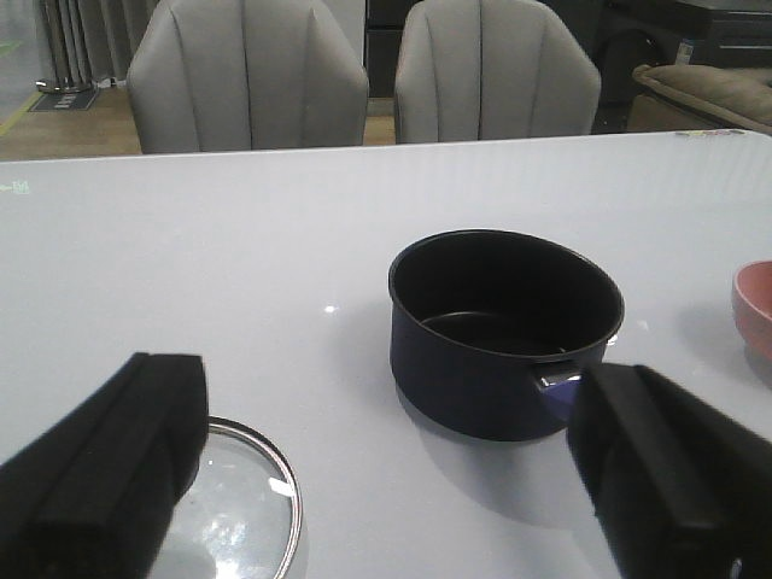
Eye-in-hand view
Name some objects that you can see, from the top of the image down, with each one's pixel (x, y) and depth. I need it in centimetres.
- gray chair: [467, 69], 134.8 cm
- gray chair: [204, 75], 121.6 cm
- brown cushion: [731, 98], 156.6 cm
- black pot: [493, 333], 52.1 cm
- glass lid: [240, 516], 36.4 cm

